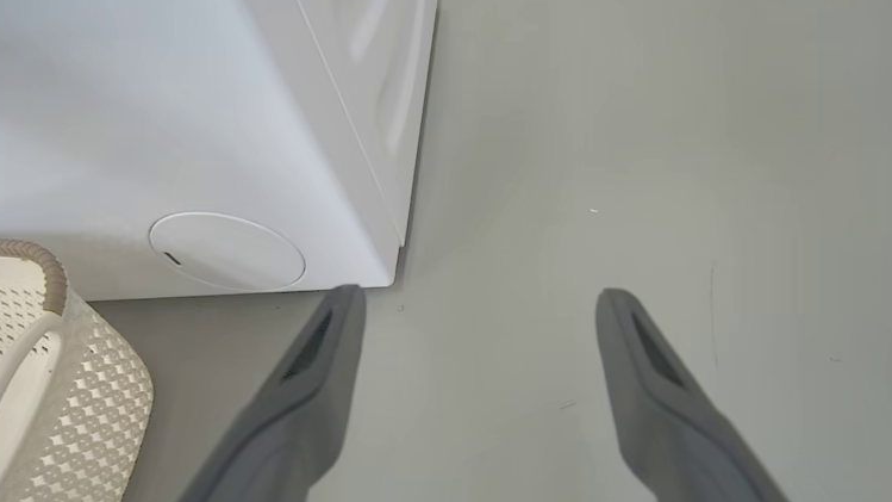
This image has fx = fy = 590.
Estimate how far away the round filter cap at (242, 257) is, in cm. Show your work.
Real span ≈ 10.4 cm
Edges: (154, 223), (298, 279)
Span in pixels = sqrt((298 - 154)^2 + (279 - 223)^2) = 155 px
Distance from the camera = focal length * real span / span in pixels = 590 * 10.4 / 155 = 39.6 cm
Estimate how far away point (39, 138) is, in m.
0.319
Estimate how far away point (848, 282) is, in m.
0.399
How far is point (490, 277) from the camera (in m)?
0.453
